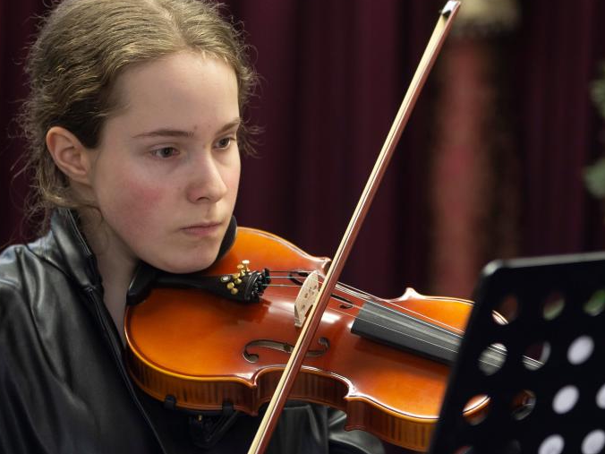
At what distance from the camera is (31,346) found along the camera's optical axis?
2.48m

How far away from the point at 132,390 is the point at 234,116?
0.31 metres

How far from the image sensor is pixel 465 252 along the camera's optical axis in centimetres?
542

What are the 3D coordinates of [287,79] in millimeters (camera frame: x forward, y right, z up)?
(5283, -32, 326)

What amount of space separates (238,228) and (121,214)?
1.40 feet

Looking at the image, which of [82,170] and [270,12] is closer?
[82,170]

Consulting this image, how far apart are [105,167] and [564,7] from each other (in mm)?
2989

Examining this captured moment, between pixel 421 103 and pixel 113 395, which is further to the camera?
pixel 421 103

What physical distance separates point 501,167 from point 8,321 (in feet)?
10.1

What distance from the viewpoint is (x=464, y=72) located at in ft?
17.6

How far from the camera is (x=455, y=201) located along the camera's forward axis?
5.43 m

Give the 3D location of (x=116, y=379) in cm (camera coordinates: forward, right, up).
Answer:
(252, -20, -16)

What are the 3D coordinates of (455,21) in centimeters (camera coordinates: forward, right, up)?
(514, 33, 44)

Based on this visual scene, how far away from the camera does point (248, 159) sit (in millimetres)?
5282

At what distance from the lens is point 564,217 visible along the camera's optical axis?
17.9 ft

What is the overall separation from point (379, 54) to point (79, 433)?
115 inches

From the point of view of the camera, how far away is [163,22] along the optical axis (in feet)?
8.38

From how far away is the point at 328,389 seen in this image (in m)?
2.51

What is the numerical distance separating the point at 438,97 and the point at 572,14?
355mm

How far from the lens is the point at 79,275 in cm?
257

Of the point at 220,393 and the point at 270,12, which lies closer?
the point at 220,393
